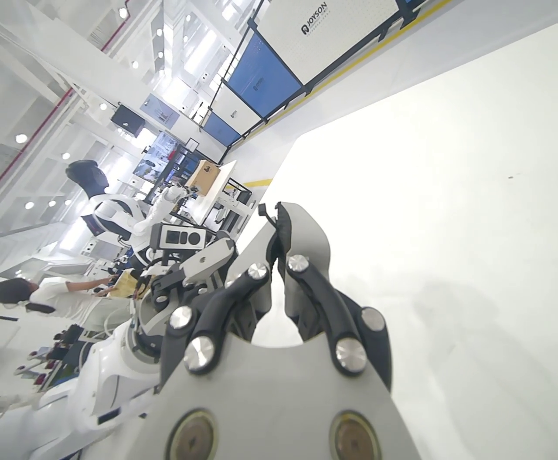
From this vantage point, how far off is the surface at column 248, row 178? 3329 mm
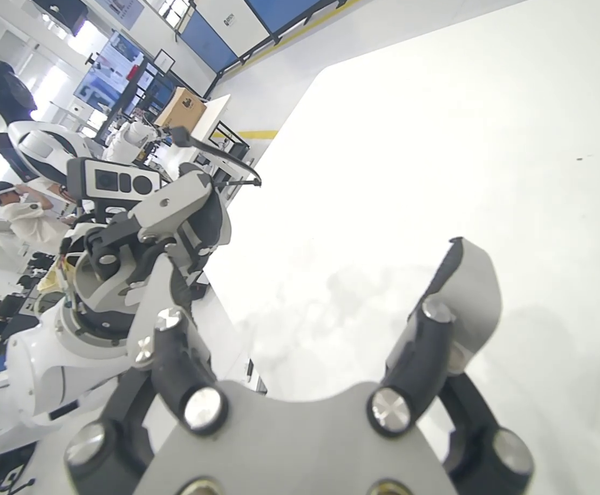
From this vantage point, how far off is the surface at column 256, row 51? 3772 mm
